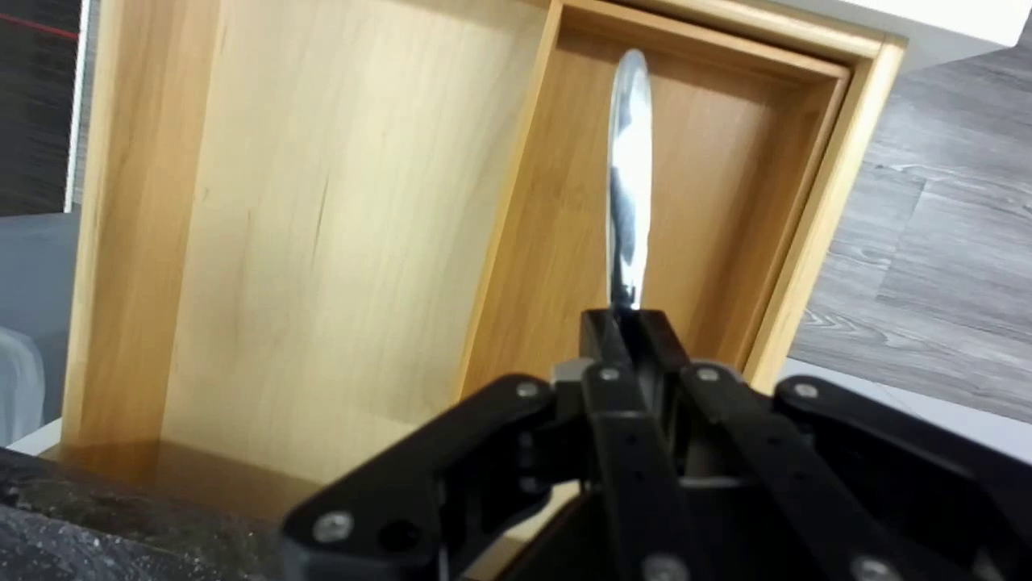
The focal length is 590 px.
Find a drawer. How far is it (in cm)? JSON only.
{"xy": [342, 255], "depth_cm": 39.2}
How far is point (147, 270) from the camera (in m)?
0.375
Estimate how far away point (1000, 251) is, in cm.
106.8
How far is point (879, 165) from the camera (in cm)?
104.8
